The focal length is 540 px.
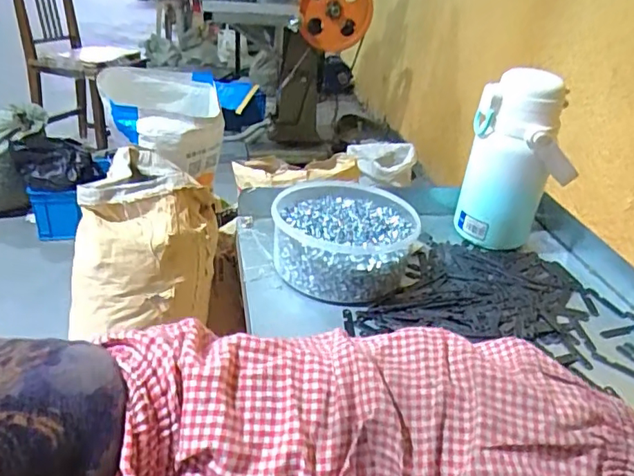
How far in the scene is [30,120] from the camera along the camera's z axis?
6.740ft

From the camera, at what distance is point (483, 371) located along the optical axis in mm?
270

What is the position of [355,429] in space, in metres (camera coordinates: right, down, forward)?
(0.018, 0.090, 0.256)

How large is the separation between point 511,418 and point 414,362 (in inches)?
2.09

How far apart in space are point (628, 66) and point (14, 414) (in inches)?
71.36

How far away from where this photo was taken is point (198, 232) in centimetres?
127.6

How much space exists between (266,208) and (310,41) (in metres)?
2.199

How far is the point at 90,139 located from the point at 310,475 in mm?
2767

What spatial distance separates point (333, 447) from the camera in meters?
0.250

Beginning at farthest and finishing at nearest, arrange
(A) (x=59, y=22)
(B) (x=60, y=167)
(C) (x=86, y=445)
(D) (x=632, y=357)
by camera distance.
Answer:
(A) (x=59, y=22) → (B) (x=60, y=167) → (D) (x=632, y=357) → (C) (x=86, y=445)

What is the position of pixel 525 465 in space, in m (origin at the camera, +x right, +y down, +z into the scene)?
(0.094, 0.103, 0.245)

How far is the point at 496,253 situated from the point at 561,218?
13.1cm

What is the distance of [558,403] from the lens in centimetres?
26.1

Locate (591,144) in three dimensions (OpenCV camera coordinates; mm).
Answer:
(860, -294, 1704)

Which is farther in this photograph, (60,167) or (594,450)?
(60,167)

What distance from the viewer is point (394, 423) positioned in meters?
0.250

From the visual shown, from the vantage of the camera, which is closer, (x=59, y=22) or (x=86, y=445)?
(x=86, y=445)

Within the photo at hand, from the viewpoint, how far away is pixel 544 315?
54.0 centimetres

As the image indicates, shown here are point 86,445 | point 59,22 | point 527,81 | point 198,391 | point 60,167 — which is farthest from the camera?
point 59,22

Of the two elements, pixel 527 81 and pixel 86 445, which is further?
pixel 527 81

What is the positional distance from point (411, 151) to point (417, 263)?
181.8 centimetres

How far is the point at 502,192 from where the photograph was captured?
2.053ft

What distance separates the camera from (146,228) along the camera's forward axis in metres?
1.205
